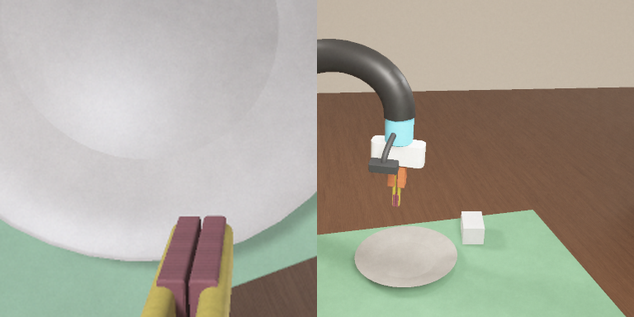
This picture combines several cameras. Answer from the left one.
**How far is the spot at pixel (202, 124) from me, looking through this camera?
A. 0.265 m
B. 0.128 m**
A. 0.265 m

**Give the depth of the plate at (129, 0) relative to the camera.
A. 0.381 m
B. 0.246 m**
B. 0.246 m

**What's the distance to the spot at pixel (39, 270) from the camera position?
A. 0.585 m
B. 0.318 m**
B. 0.318 m

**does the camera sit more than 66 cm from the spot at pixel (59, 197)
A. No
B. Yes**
A. No

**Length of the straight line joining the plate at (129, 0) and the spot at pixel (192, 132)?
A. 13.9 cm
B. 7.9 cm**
B. 7.9 cm

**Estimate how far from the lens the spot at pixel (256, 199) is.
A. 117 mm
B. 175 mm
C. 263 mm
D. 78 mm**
C. 263 mm

